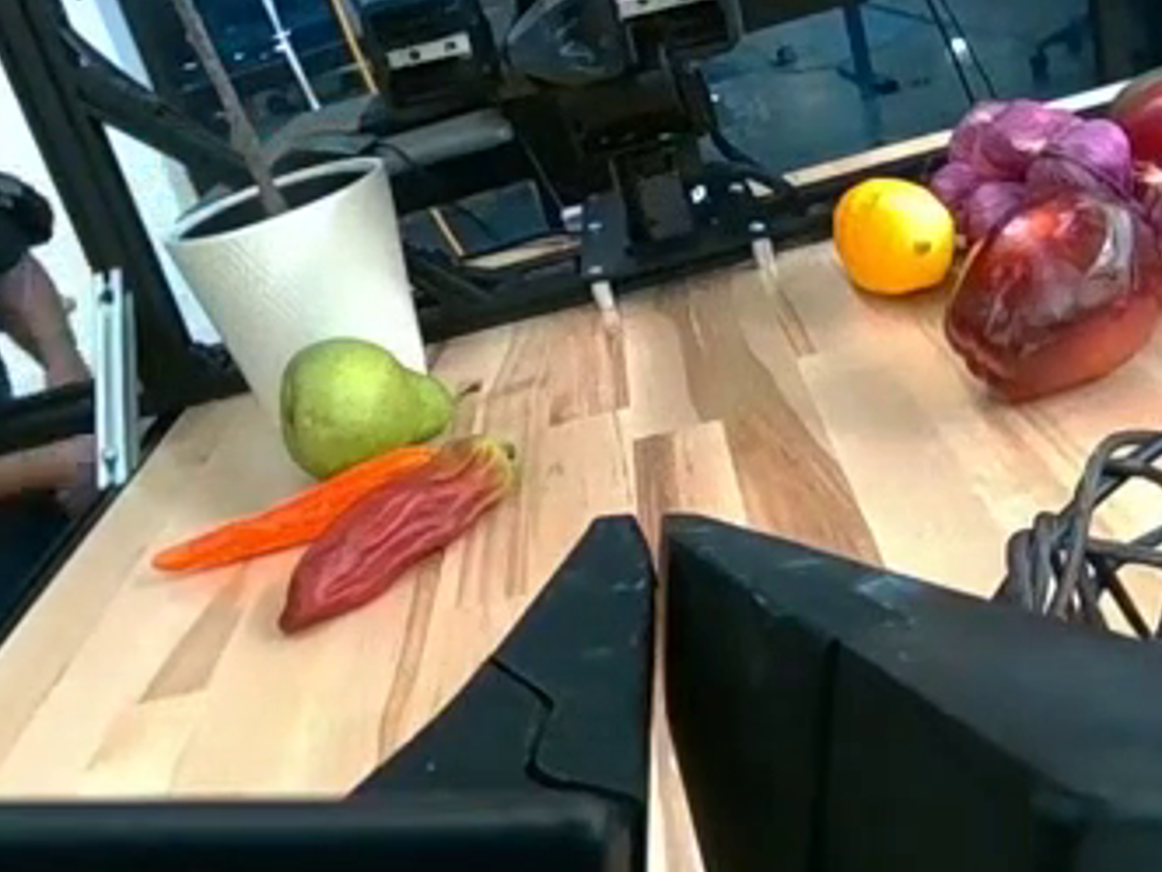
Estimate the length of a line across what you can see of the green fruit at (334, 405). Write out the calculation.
Real size ≈ 7.5 cm
Edges: (280, 426), (418, 375)
Size in the image = √((418 − 280)² + (426 − 375)²) = 147 px
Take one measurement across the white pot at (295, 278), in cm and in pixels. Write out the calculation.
Real size ≈ 11.2 cm
Edges: (206, 317), (400, 257)
Size in the image = √((400 − 206)² + (317 − 257)²) = 203 px
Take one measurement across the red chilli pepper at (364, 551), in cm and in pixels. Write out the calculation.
Real size ≈ 12.8 cm
Edges: (280, 615), (507, 445)
Size in the image = √((507 − 280)² + (615 − 445)²) = 284 px
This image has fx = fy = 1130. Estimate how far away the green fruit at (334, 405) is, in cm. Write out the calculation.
Depth = focal length × real size ÷ size in the image = 1130 × 7.5 ÷ 147 = 57.7 cm
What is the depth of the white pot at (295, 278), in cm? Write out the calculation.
Depth = focal length × real size ÷ size in the image = 1130 × 11.2 ÷ 203 = 62.3 cm
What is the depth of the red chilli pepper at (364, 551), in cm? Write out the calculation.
Depth = focal length × real size ÷ size in the image = 1130 × 12.8 ÷ 284 = 50.9 cm
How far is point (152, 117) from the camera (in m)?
0.721
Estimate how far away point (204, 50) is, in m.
0.614
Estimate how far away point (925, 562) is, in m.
0.397
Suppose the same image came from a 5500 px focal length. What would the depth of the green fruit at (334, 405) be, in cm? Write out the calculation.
Depth = focal length × real size ÷ size in the image = 5500 × 7.5 ÷ 147 = 280.6 cm
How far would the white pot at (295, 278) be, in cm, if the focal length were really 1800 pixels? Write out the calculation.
Depth = focal length × real size ÷ size in the image = 1800 × 11.2 ÷ 203 = 99.3 cm
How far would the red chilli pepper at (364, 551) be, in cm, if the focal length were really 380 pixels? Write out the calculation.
Depth = focal length × real size ÷ size in the image = 380 × 12.8 ÷ 284 = 17.1 cm
